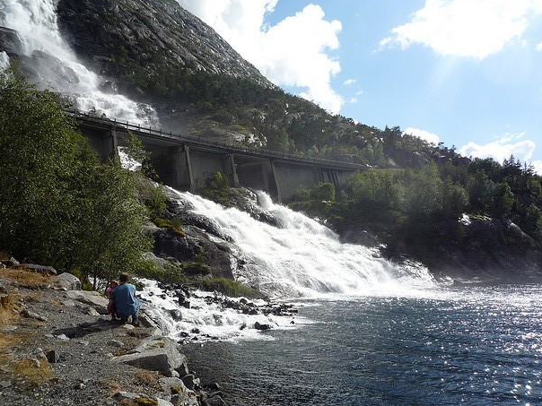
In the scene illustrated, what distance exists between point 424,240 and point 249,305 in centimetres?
5021

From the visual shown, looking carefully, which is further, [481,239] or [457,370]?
[481,239]

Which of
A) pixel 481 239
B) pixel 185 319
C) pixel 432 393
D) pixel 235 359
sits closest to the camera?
pixel 432 393

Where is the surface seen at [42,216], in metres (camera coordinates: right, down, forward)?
(-11.49, 0.68, 19.28)

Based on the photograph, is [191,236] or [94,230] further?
[191,236]

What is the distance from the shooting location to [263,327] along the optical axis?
2347 centimetres

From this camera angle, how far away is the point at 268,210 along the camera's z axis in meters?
66.5

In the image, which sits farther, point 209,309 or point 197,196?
point 197,196

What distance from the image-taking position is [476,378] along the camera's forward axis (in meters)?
15.4

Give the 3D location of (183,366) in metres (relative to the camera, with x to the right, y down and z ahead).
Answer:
(-2.61, 4.86, 11.45)

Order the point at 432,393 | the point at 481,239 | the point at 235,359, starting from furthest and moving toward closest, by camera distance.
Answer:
the point at 481,239
the point at 235,359
the point at 432,393

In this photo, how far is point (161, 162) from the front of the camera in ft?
211

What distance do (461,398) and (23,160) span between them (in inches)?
843

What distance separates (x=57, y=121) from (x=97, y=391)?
1668cm

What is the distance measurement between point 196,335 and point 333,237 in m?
47.1

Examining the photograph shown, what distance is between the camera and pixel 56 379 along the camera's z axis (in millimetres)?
7390

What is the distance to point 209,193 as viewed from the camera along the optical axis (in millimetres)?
61221

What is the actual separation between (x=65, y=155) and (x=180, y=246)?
717 inches

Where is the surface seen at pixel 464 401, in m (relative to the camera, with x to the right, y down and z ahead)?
(6.63, 6.80, 13.28)

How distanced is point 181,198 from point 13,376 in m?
42.3

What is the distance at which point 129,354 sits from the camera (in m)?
9.61

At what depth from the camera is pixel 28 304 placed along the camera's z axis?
1248cm

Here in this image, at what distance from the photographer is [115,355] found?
9.53 meters
